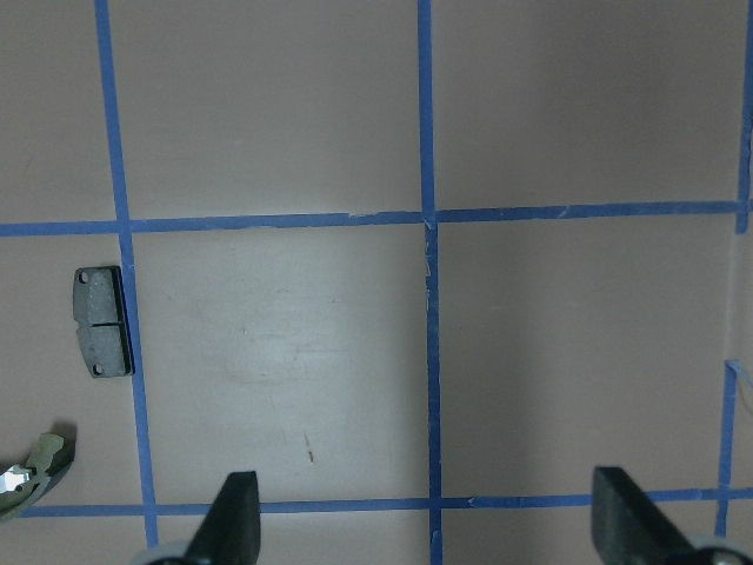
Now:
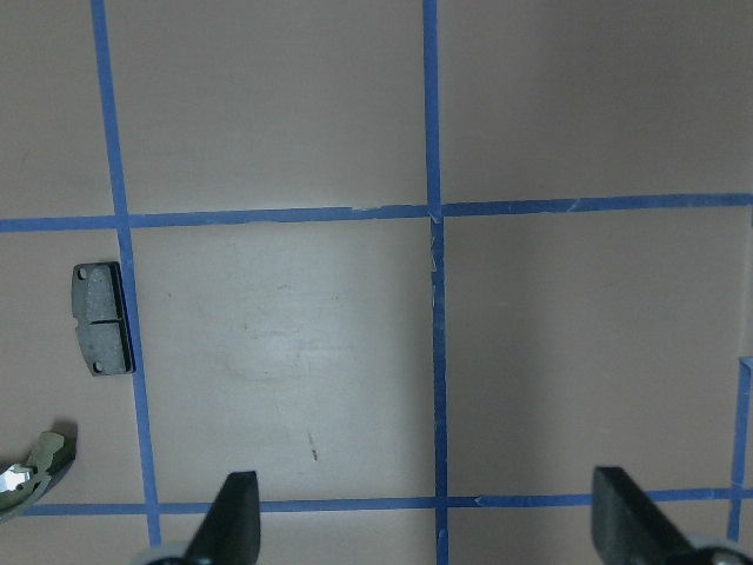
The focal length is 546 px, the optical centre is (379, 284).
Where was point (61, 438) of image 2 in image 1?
[61, 439]
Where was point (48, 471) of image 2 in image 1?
[48, 472]
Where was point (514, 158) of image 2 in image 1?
[506, 166]
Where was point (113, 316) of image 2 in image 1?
[114, 319]
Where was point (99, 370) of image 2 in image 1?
[99, 372]
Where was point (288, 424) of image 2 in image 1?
[285, 426]
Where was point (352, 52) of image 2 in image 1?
[349, 63]
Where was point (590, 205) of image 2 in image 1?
[579, 212]
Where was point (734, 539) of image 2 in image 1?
[726, 540]
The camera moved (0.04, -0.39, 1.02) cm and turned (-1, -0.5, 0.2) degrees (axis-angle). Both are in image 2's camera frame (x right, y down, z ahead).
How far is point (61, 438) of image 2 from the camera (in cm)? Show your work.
Same point in image 1: (61, 439)
Lens distortion: small
Without the rotation = (61, 439) rotated by (1, 0.5, -0.2) degrees = (69, 429)
Shift in y = 429 − 438 = -9 px, too small to triangulate
Estimated depth ≈ 43.1 cm
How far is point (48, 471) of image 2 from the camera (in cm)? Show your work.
Same point in image 1: (48, 472)
Lens distortion: small
Without the rotation = (48, 472) rotated by (1, 0.5, -0.2) degrees = (57, 462)
Shift in x = 57 − 48 = 9 px, too small to triangulate
Estimated depth ≈ 42.4 cm
